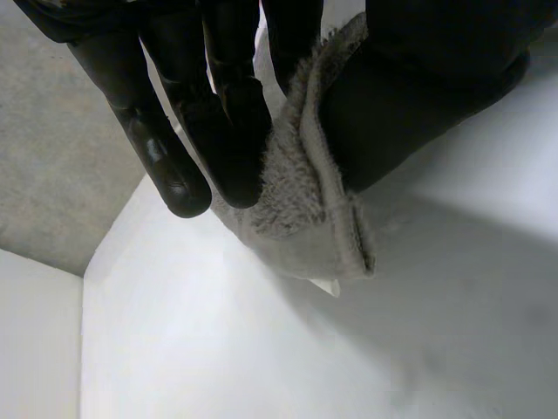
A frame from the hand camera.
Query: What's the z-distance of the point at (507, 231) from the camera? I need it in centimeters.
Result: 12.6 cm
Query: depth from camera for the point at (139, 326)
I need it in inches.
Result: 12.9 in
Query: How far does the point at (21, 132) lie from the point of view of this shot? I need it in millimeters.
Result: 515 mm
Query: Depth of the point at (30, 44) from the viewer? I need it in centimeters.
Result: 48.7 cm
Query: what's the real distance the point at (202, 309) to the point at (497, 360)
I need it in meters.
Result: 0.196 m
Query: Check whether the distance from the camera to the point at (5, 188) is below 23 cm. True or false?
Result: false
